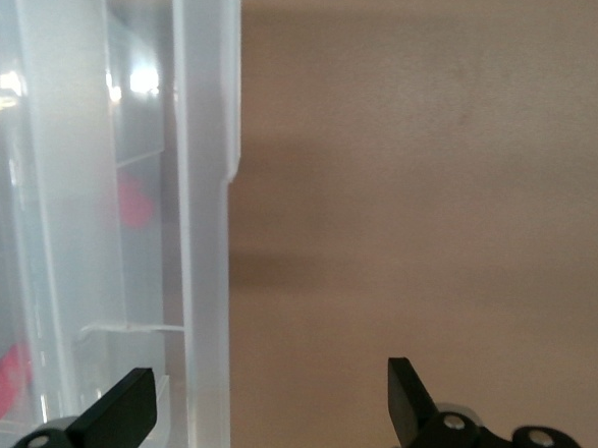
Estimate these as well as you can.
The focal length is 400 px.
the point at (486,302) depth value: 30.7 centimetres
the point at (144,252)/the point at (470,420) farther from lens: the point at (144,252)
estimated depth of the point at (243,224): 29.9 centimetres
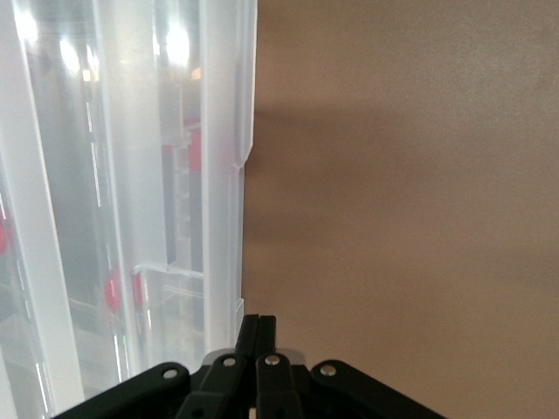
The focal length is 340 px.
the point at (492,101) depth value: 24.0 centimetres
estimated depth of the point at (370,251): 29.9 centimetres
